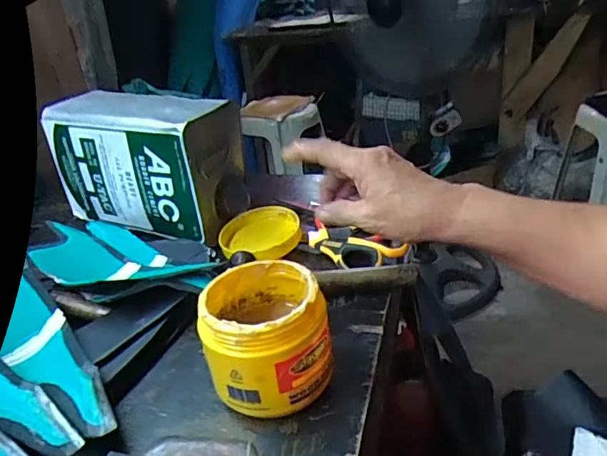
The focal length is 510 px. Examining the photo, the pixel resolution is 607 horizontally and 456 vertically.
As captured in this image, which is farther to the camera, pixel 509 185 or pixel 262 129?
pixel 509 185

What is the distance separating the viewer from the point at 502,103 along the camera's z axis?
5.669 ft

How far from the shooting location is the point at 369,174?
39.2 centimetres

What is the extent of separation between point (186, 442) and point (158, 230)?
0.331 m

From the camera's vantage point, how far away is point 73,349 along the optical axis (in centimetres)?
42.6

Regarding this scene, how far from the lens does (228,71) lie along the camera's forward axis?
2.393m

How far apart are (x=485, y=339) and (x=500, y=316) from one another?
11.2cm

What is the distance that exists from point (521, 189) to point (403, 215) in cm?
166.1

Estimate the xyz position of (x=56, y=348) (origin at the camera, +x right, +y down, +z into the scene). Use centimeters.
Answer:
(-21.3, 10.4, 44.1)

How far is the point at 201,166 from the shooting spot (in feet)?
1.907

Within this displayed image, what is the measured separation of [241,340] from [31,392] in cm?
17.1

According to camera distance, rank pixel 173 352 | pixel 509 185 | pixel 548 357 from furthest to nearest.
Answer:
pixel 509 185
pixel 548 357
pixel 173 352

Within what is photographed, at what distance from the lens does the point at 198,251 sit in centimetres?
54.8

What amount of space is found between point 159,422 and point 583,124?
144.2cm

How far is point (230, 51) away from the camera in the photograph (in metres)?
2.251

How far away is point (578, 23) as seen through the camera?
1.549 m

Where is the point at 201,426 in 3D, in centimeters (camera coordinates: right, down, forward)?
(-7.6, 14.8, 38.0)

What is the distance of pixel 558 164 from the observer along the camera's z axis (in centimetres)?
180.8

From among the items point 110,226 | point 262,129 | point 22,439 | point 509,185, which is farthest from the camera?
point 509,185

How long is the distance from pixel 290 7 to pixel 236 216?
2.320m

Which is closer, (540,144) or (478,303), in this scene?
(478,303)

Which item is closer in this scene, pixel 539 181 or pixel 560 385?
pixel 560 385

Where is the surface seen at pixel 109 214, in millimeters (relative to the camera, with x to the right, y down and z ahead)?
(-251, -17, 660)
